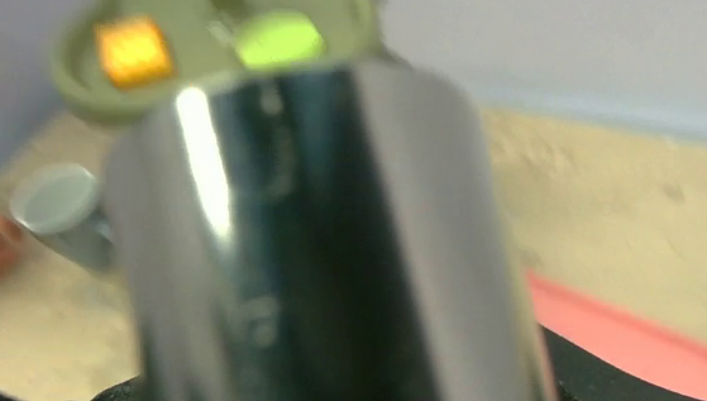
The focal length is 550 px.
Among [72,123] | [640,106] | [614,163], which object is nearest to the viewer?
[614,163]

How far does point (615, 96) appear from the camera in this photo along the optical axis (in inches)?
22.50

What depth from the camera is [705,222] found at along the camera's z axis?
471mm

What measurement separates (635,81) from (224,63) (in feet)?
1.435

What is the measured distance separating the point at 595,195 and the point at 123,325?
45.0cm

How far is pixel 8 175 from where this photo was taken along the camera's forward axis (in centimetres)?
64.9

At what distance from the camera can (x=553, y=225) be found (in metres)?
0.494

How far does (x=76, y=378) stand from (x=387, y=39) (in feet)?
1.523

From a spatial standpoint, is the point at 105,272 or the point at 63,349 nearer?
the point at 63,349

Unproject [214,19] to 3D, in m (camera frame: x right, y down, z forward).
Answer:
(-0.080, -0.104, 0.331)

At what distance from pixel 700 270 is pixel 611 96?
0.215 m

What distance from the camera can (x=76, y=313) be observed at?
1.687 ft

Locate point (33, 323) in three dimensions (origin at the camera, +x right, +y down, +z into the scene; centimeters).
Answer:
(-29.2, 11.3, 51.5)

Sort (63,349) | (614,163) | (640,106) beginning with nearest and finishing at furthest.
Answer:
(63,349) → (614,163) → (640,106)

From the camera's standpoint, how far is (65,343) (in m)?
0.495

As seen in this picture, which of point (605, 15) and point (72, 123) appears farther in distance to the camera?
point (72, 123)

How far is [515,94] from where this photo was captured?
0.619 m

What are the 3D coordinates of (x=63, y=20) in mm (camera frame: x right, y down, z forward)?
(-374, -232, 751)

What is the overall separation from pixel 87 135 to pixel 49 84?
13.4 centimetres

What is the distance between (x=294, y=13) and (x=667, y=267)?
366 mm

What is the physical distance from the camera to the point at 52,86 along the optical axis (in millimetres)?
750

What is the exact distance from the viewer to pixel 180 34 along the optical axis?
12.99 inches

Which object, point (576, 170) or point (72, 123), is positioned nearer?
point (576, 170)
